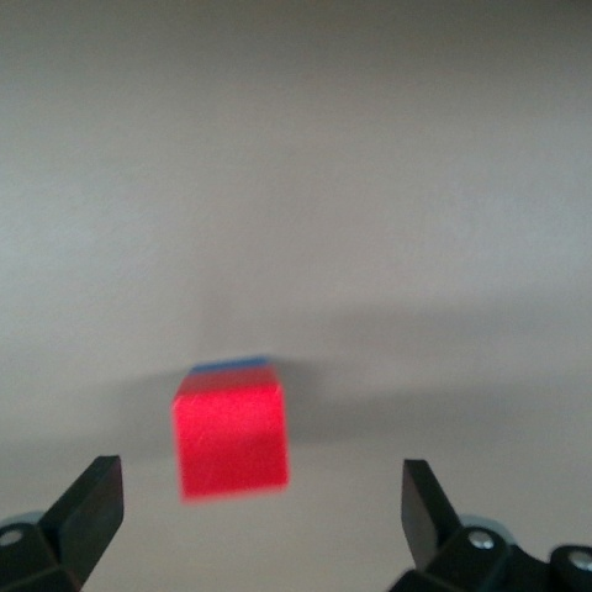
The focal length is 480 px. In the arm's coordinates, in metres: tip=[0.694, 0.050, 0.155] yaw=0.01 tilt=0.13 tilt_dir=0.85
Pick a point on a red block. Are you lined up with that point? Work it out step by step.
Red block: pixel (228, 410)
Going straight down, the gripper lands at: (263, 423)
Error right in the picture ≈ -0.016 m
Error up in the picture ≈ 0.006 m
Picture right, in the arm's axes = (cos(yaw), sin(yaw)) = (cos(0.01), sin(0.01)) = (1.000, 0.010)
Picture up, in the arm's axes = (-sin(yaw), cos(yaw)) = (-0.010, 1.000)
Move = error right × picture right + error up × picture up = -0.016 × (1.000, 0.010) + 0.006 × (-0.010, 1.000) = (-0.016, 0.006) m
New position = tip + move = (0.694, 0.050) + (-0.016, 0.006) = (0.678, 0.056) m
Distance to move = √((-0.016)² + 0.006²) = 0.017 m
Lined up (within 0.02 m)? 0.017 < 0.02, so yes
